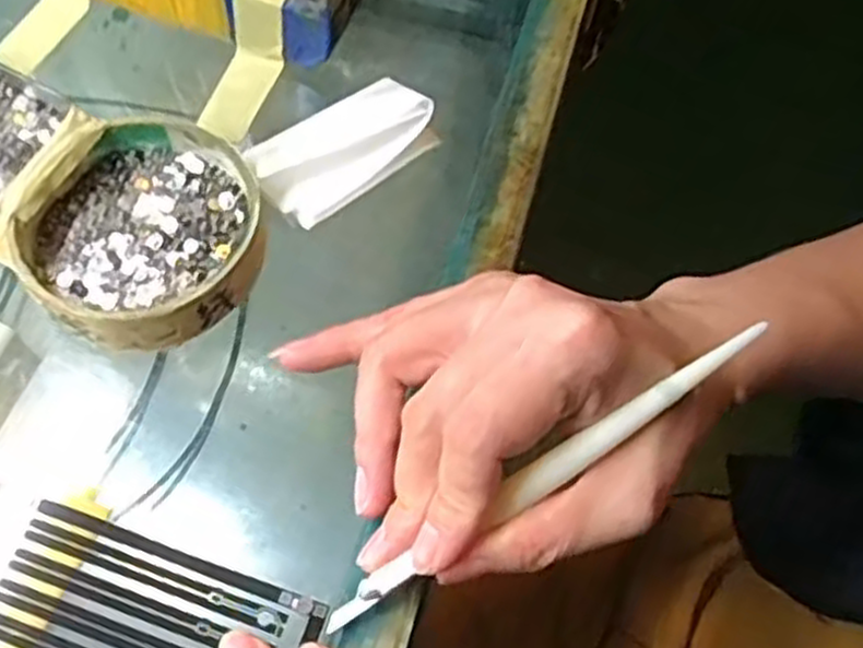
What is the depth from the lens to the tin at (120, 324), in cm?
29.0
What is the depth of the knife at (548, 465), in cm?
24.4
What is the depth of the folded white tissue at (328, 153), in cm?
31.0
